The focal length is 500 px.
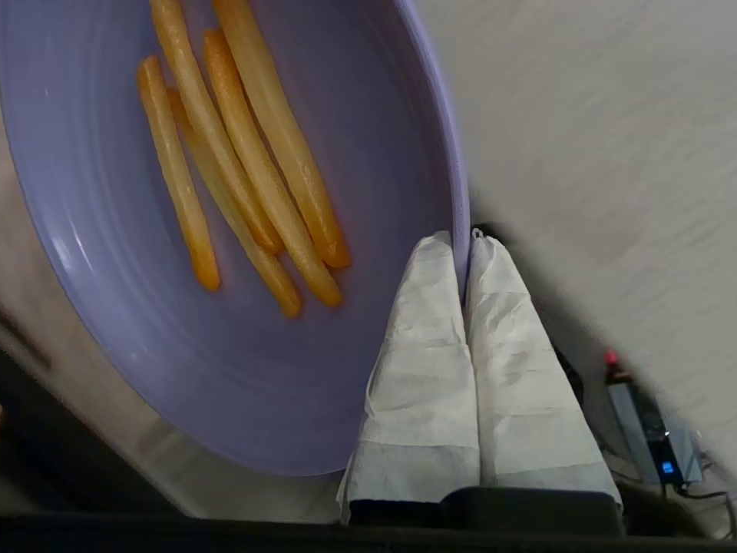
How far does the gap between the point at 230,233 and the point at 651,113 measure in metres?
0.172

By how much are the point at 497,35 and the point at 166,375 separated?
0.624 ft

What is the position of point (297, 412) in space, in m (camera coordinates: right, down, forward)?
(-0.026, 0.051, 0.187)

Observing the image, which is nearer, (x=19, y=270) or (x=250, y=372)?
(x=250, y=372)

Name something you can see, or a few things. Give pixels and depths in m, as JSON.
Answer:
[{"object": "plate", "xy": [252, 377], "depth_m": 0.202}]

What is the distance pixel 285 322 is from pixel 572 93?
0.145m

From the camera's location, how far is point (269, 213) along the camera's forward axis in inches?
7.19

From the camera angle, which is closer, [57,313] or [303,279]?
[303,279]

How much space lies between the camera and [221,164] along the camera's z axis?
185mm

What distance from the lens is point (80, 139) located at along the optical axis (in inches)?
7.93

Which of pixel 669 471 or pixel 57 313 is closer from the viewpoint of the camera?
pixel 669 471

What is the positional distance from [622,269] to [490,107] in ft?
0.293

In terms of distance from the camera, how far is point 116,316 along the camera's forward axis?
0.211 meters

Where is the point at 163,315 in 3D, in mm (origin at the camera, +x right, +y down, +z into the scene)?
(-86, 16, 215)

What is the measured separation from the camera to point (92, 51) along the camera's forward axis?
19.0cm

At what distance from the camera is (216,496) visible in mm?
406

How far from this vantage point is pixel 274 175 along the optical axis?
0.181m

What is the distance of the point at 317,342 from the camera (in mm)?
191
